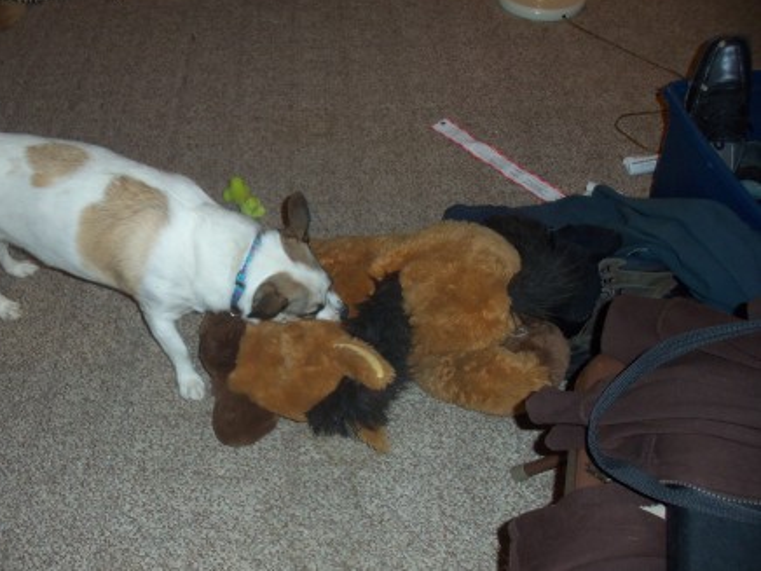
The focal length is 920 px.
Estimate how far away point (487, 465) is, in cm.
156.2
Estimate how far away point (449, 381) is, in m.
1.439
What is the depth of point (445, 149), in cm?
206.5
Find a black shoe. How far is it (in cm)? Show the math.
Position in the image: (721, 95)
Endpoints: (721, 35), (732, 170)
Size in the image = √((732 - 721)² + (170 - 35)²) = 135 px
Real size ≈ 26.0 cm
Depth = focal length × real size / size in the image = 920 × 26.0 / 135 = 177.2 cm
